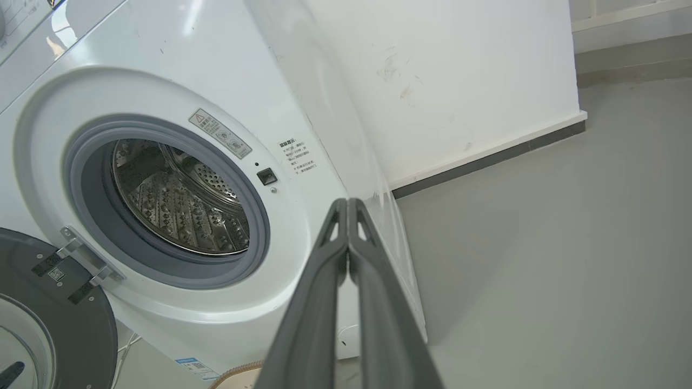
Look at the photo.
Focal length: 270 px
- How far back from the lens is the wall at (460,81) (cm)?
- about 85.6 centimetres
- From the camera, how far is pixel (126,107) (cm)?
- about 34.0 centimetres
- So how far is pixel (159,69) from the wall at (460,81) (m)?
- about 0.837 metres
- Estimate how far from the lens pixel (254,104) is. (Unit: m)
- about 0.311 metres
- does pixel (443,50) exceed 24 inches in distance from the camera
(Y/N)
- Y
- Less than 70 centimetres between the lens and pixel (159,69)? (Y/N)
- Y
